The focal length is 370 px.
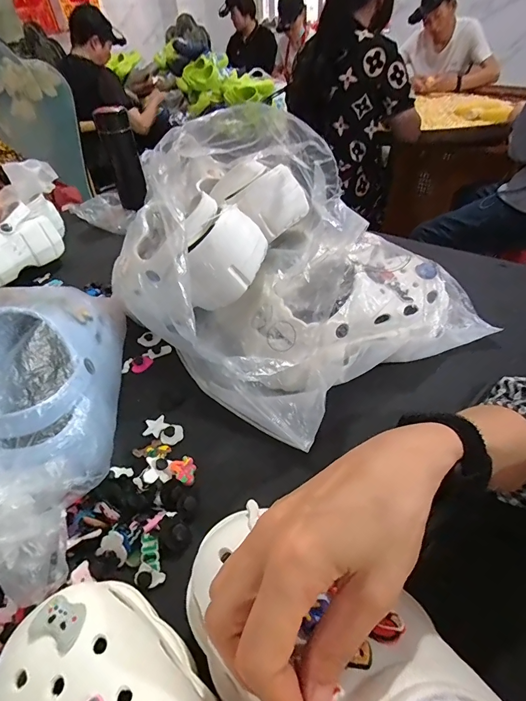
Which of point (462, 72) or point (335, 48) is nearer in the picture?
point (335, 48)

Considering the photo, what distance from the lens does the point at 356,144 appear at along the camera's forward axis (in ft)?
4.13

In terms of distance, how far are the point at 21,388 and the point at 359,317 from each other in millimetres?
308

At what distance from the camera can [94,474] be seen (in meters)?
0.32

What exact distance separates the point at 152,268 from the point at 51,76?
118.4 cm

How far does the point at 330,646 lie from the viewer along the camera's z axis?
16.2cm

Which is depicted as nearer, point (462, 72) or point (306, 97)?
point (306, 97)

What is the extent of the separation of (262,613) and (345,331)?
0.28 meters

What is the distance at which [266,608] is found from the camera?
0.15m

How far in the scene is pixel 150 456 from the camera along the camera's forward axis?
361mm

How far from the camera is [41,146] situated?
119.1 centimetres

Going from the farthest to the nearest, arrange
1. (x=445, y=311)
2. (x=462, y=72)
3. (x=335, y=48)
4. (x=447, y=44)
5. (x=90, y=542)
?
(x=462, y=72)
(x=447, y=44)
(x=335, y=48)
(x=445, y=311)
(x=90, y=542)

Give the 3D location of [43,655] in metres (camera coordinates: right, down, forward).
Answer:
(-0.113, 0.157, 0.193)

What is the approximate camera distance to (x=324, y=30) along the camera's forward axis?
116.4 centimetres

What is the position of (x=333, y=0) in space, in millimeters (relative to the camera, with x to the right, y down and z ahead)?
(214, -1062, 1135)

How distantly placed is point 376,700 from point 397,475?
94 mm

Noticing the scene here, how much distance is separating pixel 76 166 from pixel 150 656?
1.46 meters

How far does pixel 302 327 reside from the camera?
0.36 metres

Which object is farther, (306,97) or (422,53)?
(422,53)

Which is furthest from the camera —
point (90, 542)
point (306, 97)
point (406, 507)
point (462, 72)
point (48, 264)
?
point (462, 72)

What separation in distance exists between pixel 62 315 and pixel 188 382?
0.15m

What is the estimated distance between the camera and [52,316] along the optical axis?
35.4 centimetres

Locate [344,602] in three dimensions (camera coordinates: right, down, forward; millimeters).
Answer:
(36, 110, 164)
